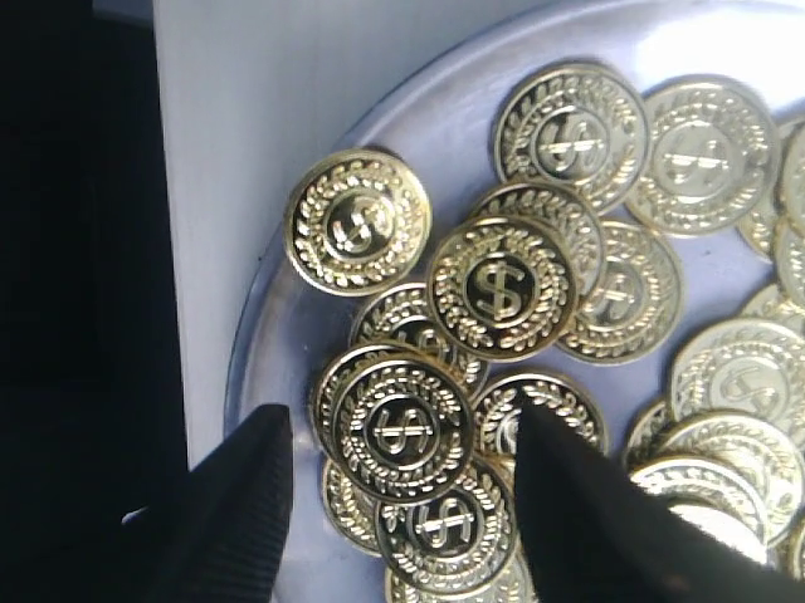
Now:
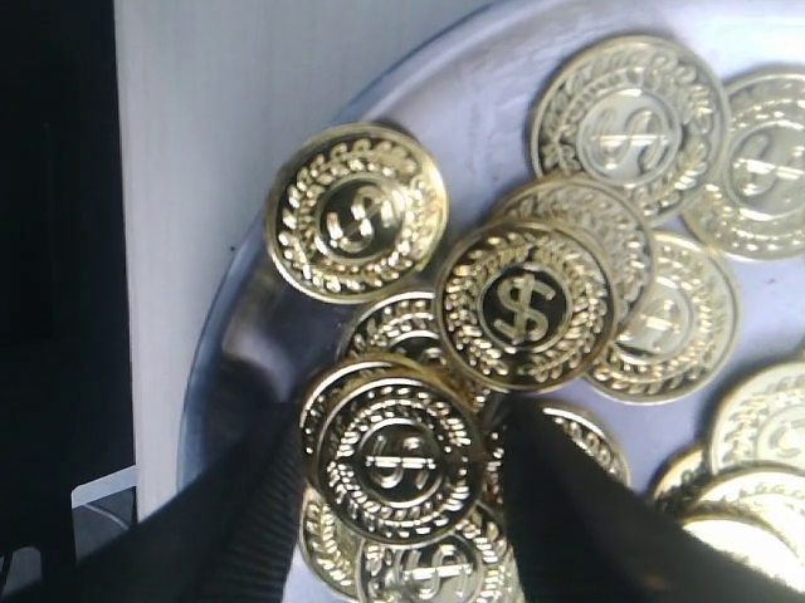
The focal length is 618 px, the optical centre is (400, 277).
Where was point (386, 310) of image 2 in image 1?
[388, 300]
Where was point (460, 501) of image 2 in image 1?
[456, 460]
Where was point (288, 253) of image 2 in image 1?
[304, 255]
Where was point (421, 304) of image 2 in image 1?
[416, 293]
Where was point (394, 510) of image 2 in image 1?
[401, 473]
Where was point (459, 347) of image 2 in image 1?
[450, 326]
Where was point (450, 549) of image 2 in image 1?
[453, 501]
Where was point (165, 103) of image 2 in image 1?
[201, 148]
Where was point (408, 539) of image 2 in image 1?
[415, 497]
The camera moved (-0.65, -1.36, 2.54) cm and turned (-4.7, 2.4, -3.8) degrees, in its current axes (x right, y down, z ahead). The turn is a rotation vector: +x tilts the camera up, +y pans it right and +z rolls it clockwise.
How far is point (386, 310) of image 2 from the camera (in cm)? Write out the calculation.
Match in image 1: (388, 300)
Lens distortion: small
With the camera's turn undone = (388, 300) rotated by (4.7, -2.4, 3.8) degrees = (362, 248)
Disparity in y = 248 − 310 = -62 px
Pixels from centre = 248 − 277 = -29 px
Depth = (focal length × move down − pixels from centre × move ahead) ÷ disparity = (618 × (-1.36) − (-29) × 2.54) ÷ (-62) = (-840.48 − (-73.66)) ÷ (-62) = -766.82 ÷ (-62) = 12.4 cm
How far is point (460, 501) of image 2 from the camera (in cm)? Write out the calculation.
Match in image 1: (456, 460)
Lens distortion: small
With the camera's turn undone = (456, 460) rotated by (4.7, -2.4, 3.8) degrees = (419, 408)
Disparity in y = 408 − 501 = -93 px
Pixels from centre = 408 − 277 = 131 px
Depth = (focal length × move down − pixels from centre × move ahead) ÷ disparity = (618 × (-1.36) − 131 × 2.54) ÷ (-93) = (-840.48 − 332.74) ÷ (-93) = -1173.22 ÷ (-93) = 12.6 cm
